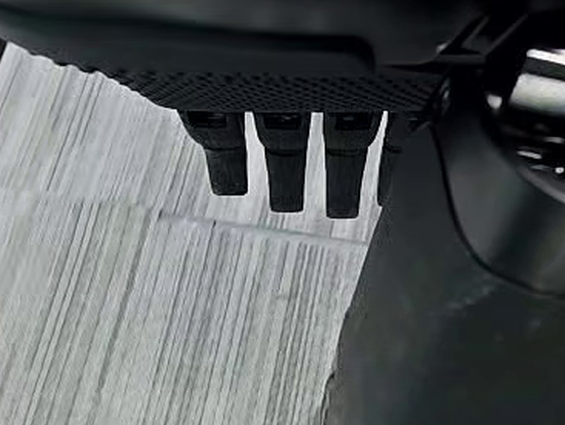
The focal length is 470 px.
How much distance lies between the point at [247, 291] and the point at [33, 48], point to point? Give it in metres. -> 0.500 metres
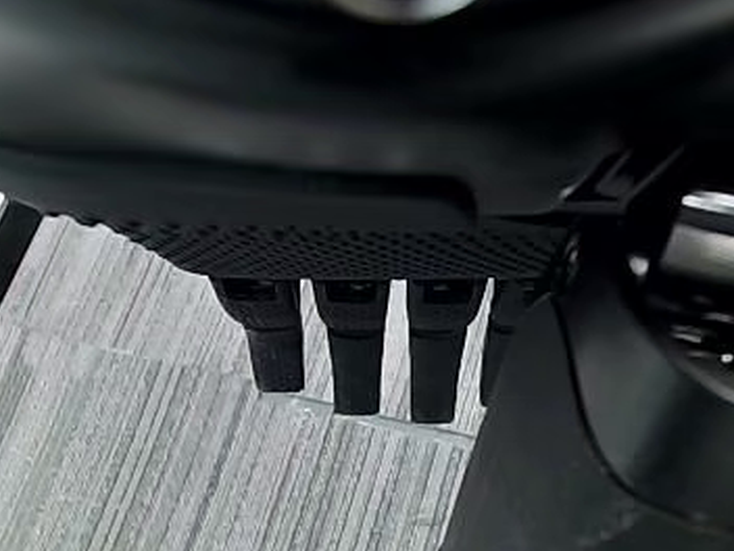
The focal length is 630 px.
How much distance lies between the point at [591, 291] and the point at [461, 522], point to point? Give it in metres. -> 0.032 metres
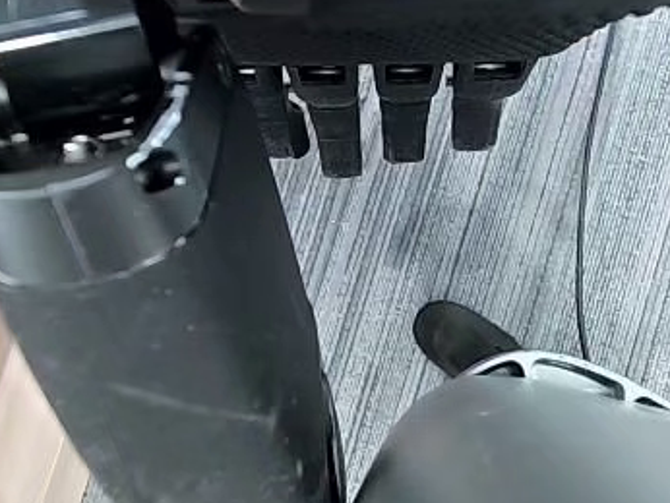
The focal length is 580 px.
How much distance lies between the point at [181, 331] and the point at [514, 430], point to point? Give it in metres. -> 0.053 metres
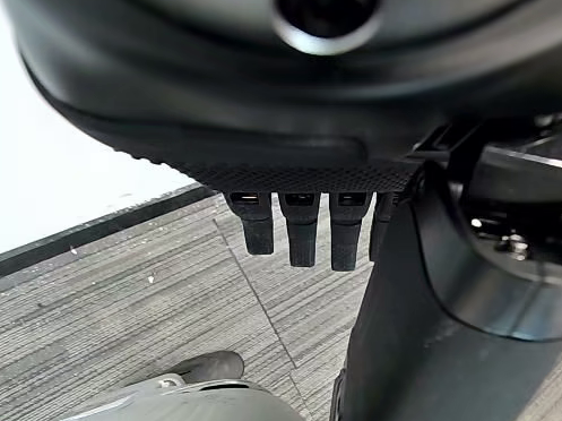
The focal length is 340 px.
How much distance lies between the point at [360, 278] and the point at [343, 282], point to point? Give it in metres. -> 0.037 metres
